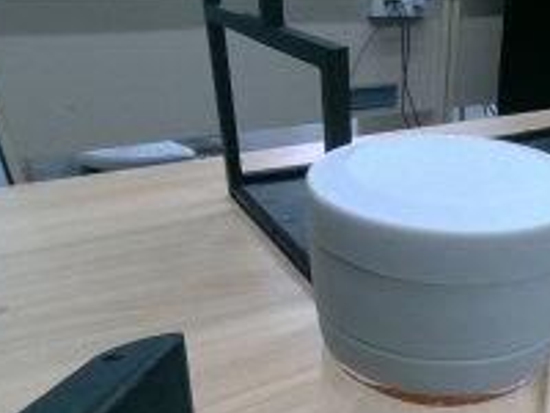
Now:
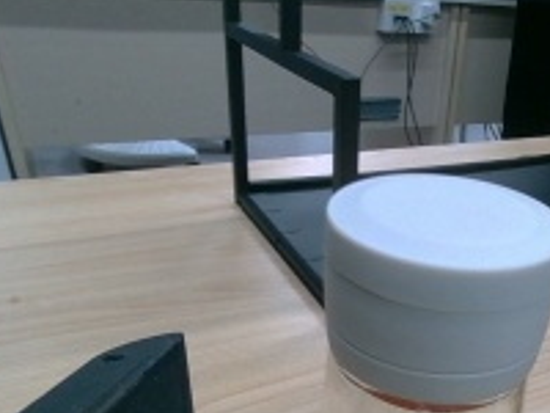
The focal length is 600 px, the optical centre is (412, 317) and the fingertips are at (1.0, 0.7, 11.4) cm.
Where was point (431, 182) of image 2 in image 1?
[427, 142]
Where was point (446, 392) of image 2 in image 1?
[459, 380]
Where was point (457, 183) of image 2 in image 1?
[458, 141]
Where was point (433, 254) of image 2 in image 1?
[433, 219]
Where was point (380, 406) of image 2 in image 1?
[384, 401]
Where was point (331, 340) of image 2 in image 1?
[324, 330]
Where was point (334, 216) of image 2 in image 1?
[315, 182]
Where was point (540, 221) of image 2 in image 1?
out of view
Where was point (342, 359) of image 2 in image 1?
[338, 352]
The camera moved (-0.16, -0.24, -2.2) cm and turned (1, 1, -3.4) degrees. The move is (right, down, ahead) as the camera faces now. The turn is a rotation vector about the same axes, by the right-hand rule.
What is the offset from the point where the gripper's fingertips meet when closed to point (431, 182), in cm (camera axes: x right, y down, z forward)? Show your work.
In image 1: (427, 142)
Lens distortion: small
Without the rotation = (427, 142) rotated by (-1, -1, 3.4) degrees = (426, 154)
Shift in y = 154 - 182 = -28 px
Pixels from centre = 154 - 317 = -163 px
Depth = (focal length * move down - pixels from centre * move ahead) / shift = (600 * (-0.24) - (-163) * (-2.2)) / (-28) = (-144 - 358.6) / (-28) = -502.6 / (-28) = 17.9 cm
Right of the camera = (x - centre x) * depth / focal length = (431 - 412) * 17.9 / 600 = 0.6 cm
Down from the camera = (y - centre y) * depth / focal length = (182 - 317) * 17.9 / 600 = -4.0 cm
Offset = (right, down, depth) - fingertips = (0.6, -4.0, 17.9) - (1.0, 0.7, 11.4) = (-0.4, -4.7, 6.5) cm
Would the fingertips close on that exact spot? no
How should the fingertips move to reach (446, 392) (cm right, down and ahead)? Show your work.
In image 1: (459, 380)
Lens distortion: small
Without the rotation = (459, 380) rotated by (-1, -1, 3.4) degrees = (444, 393)
Shift in x = 444 - 446 = -2 px, too small to triangulate
Estimated depth ~ 15.8 cm
Right of the camera = (x - centre x) * depth / focal length = (446 - 412) * 15.8 / 600 = 0.9 cm
Down from the camera = (y - centre y) * depth / focal length = (392 - 317) * 15.8 / 600 = 2.0 cm
Offset = (right, down, depth) - fingertips = (0.9, 2.0, 15.8) - (1.0, 0.7, 11.4) = (-0.1, 1.3, 4.4) cm
Would the fingertips close on that exact spot? no
